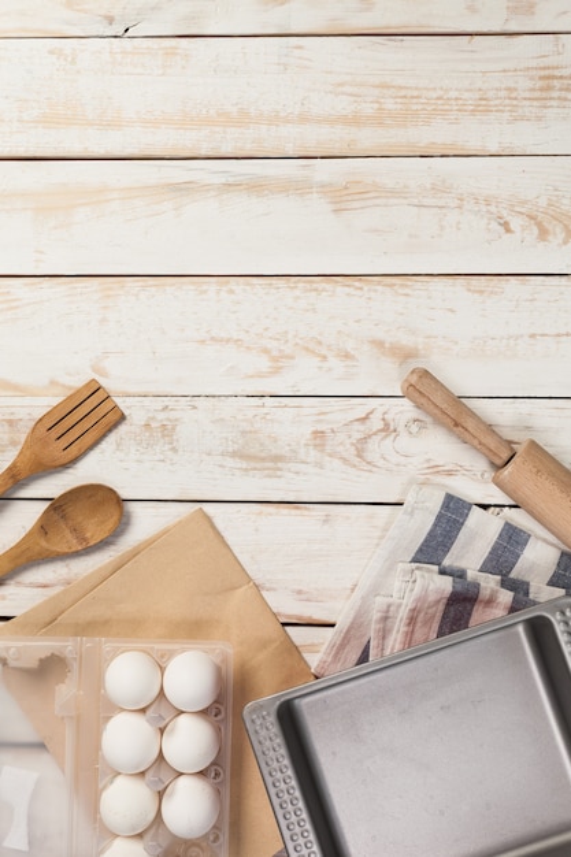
- the white egg at pixel column 130, row 742 - width (mm): 45
